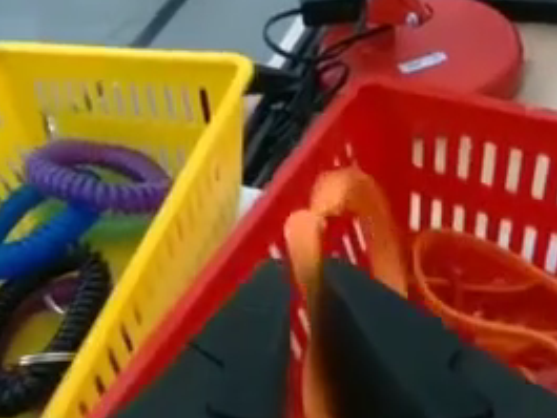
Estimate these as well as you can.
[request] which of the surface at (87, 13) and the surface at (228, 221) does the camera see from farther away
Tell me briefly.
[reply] The surface at (87, 13) is the farther one.
